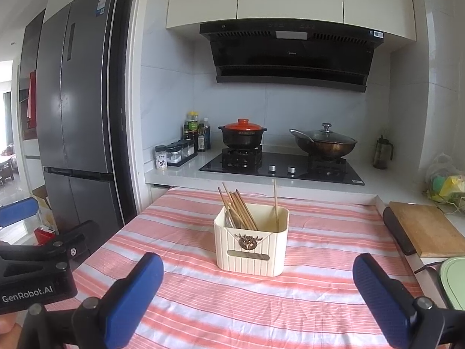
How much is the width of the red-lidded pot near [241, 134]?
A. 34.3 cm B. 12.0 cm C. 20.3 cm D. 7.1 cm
C
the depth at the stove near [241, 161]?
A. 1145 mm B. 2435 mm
A
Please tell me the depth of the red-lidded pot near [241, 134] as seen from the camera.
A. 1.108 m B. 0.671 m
A
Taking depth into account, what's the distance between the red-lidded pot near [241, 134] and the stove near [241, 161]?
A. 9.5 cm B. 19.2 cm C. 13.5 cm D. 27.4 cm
C
